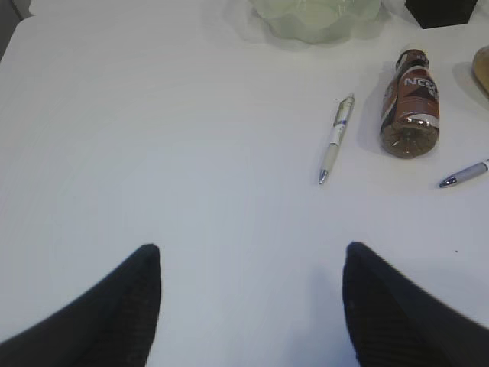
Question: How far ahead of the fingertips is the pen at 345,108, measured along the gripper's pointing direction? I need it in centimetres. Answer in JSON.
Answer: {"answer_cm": 35.4}

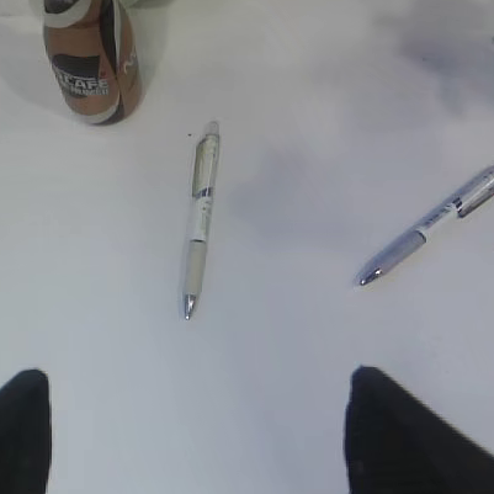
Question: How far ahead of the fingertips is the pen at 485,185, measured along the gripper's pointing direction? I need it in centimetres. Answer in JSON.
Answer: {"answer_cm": 31.6}

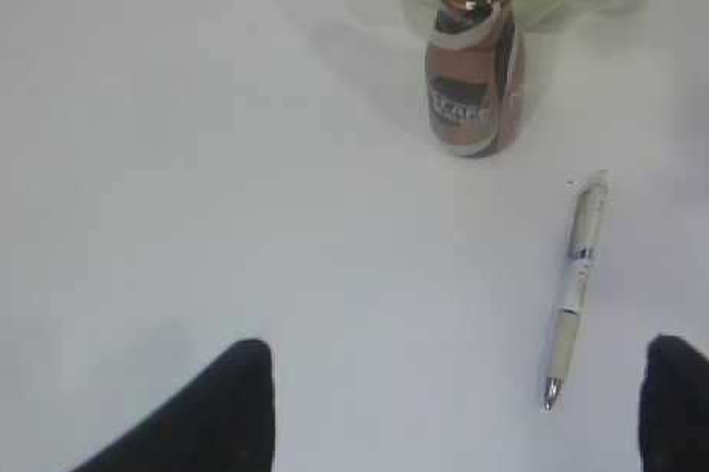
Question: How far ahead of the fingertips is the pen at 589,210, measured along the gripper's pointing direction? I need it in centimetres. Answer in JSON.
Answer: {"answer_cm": 31.3}

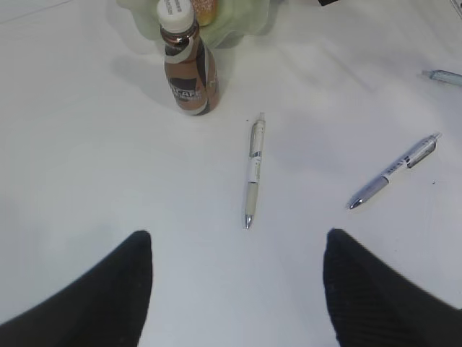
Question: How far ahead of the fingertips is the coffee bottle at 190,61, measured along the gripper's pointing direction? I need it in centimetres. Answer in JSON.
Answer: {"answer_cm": 27.3}

